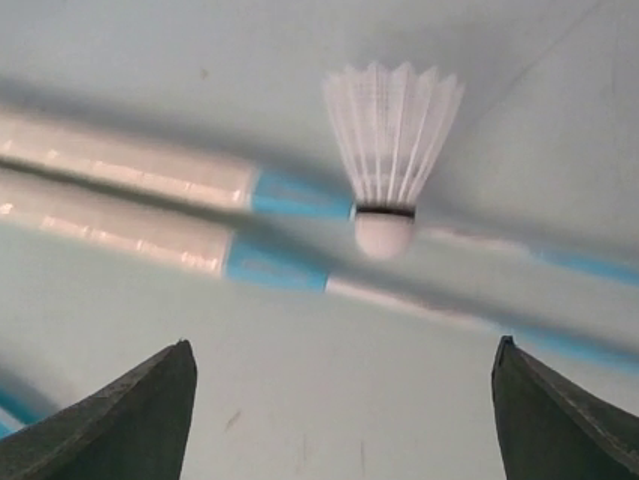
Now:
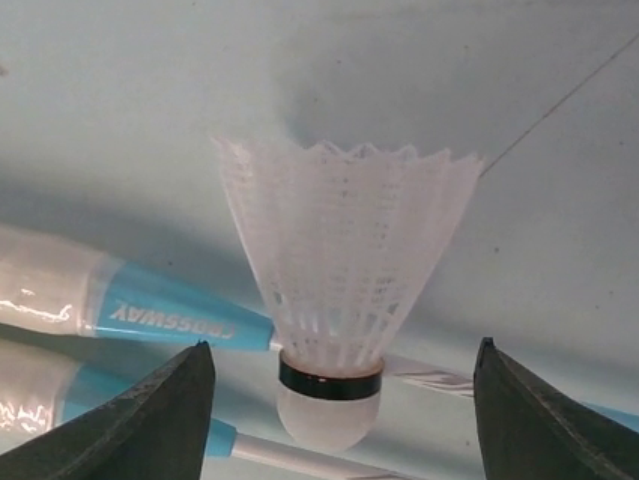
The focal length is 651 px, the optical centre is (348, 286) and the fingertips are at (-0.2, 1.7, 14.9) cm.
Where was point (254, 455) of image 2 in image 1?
[340, 286]
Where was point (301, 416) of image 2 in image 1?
[368, 223]
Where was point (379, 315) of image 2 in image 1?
[411, 161]
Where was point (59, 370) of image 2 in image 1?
[226, 235]
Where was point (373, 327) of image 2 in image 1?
[408, 168]
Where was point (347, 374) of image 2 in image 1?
[393, 205]
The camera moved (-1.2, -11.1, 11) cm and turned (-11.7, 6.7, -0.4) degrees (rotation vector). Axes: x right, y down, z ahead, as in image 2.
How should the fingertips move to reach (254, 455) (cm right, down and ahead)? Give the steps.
Same point in image 1: (340, 286)
Lens distortion: small
Corrected for the turn = (340, 286) rotated by (11.7, -6.7, 0.4) degrees = (263, 150)
Shift in y = 150 - 455 = -305 px
Pixels from centre = 150 - 286 = -136 px
Depth = (focal length · move down - pixels from centre · move ahead) / shift = (651 · (-11.1) - (-136) · 11) / (-305) = (-7226.1 - (-1496)) / (-305) = -5730.1 / (-305) = 18.8 cm
Right of the camera = (x - centre x) · depth / focal length = (254 - 348) · 18.8 / 651 = -2.7 cm
Down from the camera = (y - centre y) · depth / focal length = (455 - 286) · 18.8 / 651 = 4.9 cm
From the fingertips = (right, down, depth) - fingertips = (-2.7, 4.9, 18.8) - (-0.2, 1.7, 14.9) = (-2.5, 3.2, 3.9) cm
If I closed now, would that point be between the fingertips? no
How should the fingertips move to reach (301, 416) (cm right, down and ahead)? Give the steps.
Same point in image 1: (368, 223)
Lens distortion: small
Corrected for the turn = (368, 223) rotated by (11.7, -6.7, 0.4) degrees = (292, 83)
Shift in y = 83 - 416 = -333 px
Pixels from centre = 83 - 286 = -203 px
Depth = (focal length · move down - pixels from centre · move ahead) / shift = (651 · (-11.1) - (-203) · 11) / (-333) = (-7226.1 - (-2233)) / (-333) = -4993.1 / (-333) = 15.0 cm
Right of the camera = (x - centre x) · depth / focal length = (301 - 348) · 15.0 / 651 = -1.1 cm
Down from the camera = (y - centre y) · depth / focal length = (416 - 286) · 15.0 / 651 = 3.0 cm
From the fingertips = (right, down, depth) - fingertips = (-1.1, 3.0, 15.0) - (-0.2, 1.7, 14.9) = (-0.9, 1.3, 0.1) cm
If I closed now, would that point be between the fingertips? yes
